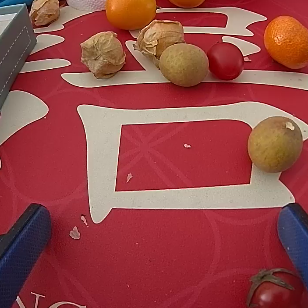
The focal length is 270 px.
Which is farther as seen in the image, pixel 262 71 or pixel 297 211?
pixel 262 71

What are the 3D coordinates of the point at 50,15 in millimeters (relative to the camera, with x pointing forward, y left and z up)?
(189, 87, 112)

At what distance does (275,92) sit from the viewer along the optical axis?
15.0cm

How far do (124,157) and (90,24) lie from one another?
128 mm

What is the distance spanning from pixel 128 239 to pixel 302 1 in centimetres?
28.0

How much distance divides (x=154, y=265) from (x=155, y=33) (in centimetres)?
12.4

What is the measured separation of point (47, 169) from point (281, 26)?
0.16 meters

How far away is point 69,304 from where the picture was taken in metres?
0.10

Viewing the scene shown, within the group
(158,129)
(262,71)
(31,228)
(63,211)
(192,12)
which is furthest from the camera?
(192,12)

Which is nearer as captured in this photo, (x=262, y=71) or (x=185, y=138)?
(x=185, y=138)

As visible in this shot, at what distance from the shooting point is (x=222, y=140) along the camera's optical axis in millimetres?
134

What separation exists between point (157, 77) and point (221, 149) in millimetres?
61

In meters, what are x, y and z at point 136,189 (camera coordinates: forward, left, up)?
(0.122, 0.008, -0.016)

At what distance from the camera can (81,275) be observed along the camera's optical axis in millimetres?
102

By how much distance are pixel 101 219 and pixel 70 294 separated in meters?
0.04

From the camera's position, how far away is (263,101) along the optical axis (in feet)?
0.48

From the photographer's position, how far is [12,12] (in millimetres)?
157

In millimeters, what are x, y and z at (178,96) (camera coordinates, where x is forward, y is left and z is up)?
(150, -14, 32)

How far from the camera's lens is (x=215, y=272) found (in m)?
0.10

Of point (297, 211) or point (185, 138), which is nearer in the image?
point (297, 211)

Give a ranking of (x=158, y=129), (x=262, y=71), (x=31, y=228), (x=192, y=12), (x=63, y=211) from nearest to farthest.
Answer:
(x=31, y=228)
(x=63, y=211)
(x=158, y=129)
(x=262, y=71)
(x=192, y=12)

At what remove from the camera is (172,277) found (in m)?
0.10

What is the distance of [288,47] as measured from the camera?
14.0 centimetres
